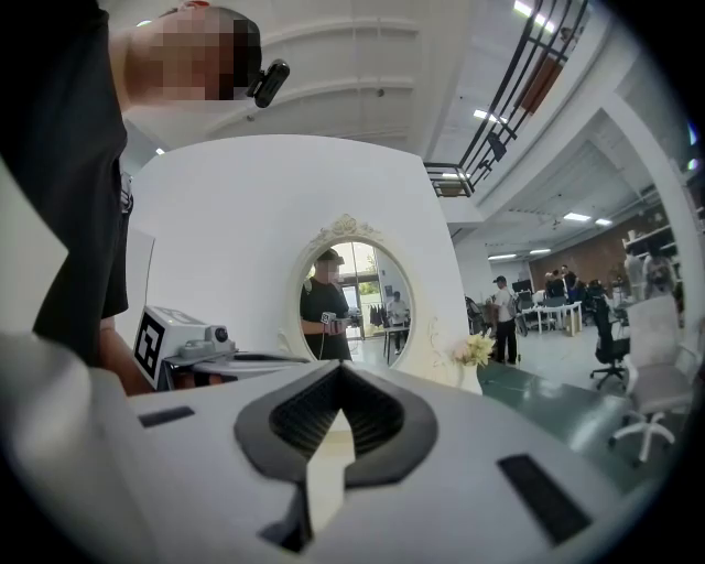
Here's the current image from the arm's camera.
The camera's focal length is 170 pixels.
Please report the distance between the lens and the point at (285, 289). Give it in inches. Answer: 25.4
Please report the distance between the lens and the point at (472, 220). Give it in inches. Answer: 86.1
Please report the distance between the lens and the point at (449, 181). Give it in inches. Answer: 98.4
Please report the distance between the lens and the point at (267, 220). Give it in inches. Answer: 29.1
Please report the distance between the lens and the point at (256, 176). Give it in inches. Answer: 32.2
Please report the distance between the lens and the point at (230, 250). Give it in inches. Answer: 28.2
